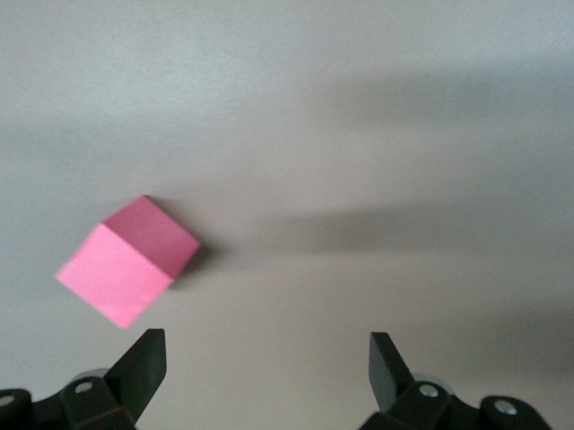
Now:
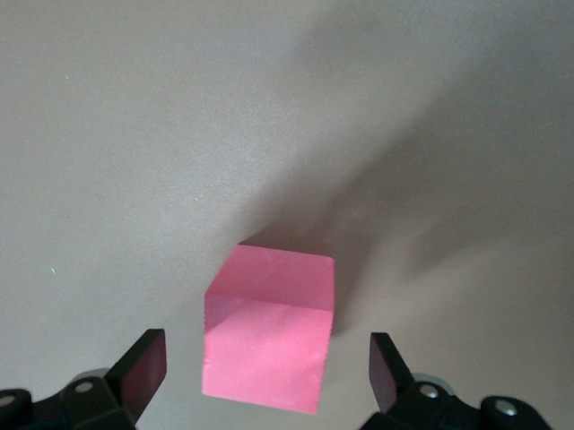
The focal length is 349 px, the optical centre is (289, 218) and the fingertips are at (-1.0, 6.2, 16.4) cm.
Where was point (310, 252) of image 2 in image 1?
[188, 231]
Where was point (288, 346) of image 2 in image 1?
[132, 280]
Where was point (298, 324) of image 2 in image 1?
[146, 272]
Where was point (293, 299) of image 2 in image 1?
[153, 257]
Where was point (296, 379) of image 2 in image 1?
[124, 302]
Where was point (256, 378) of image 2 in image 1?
[100, 288]
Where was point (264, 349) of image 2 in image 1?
[116, 274]
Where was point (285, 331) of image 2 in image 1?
[136, 272]
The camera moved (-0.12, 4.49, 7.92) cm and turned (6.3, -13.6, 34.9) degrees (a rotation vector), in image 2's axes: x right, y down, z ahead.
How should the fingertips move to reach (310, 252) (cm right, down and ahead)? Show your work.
Same point in image 1: (188, 231)
Lens distortion: small
Without the rotation = (188, 231) rotated by (-6.3, 13.6, -34.9) degrees = (304, 297)
Parallax in y = 297 - 252 = 45 px
Pixels from centre = 297 - 218 = 79 px
Depth = (focal length × move down - pixels from centre × move ahead) / parallax = (349 × 4.49 - 79 × 7.92) / 45 = (1567.01 - 625.68) / 45 = 941.33 / 45 = 20.9 cm
Right of the camera = (x - centre x) × depth / focal length = (310 - 289) × 20.9 / 349 = 1.3 cm
Down from the camera = (y - centre y) × depth / focal length = (252 - 218) × 20.9 / 349 = 2.0 cm
From the fingertips = (right, down, depth) - fingertips = (1.3, 2.0, 20.9) - (-1.0, 6.2, 16.4) = (2.3, -4.2, 4.5) cm
Is that point where the fingertips would close? no
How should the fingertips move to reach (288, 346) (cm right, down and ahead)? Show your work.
Same point in image 1: (132, 280)
Lens distortion: small, but there's too little parallax to triangulate reliably
Depth ≈ 15.9 cm
Right of the camera = (x - centre x) × depth / focal length = (288 - 289) × 15.9 / 349 = 0.0 cm
Down from the camera = (y - centre y) × depth / focal length = (346 - 218) × 15.9 / 349 = 5.8 cm
From the fingertips = (right, down, depth) - fingertips = (0.0, 5.8, 15.9) - (-1.0, 6.2, 16.4) = (1.0, -0.4, -0.5) cm
Is that point where the fingertips would close? yes
